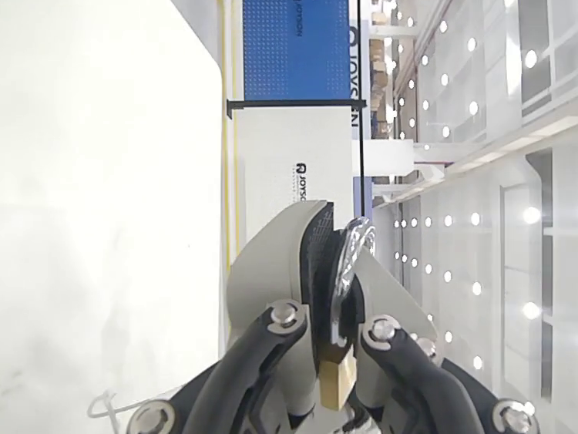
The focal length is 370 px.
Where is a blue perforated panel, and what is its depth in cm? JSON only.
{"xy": [294, 25], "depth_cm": 264.5}
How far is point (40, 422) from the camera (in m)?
0.243
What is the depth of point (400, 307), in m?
0.114
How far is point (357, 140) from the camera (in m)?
2.790
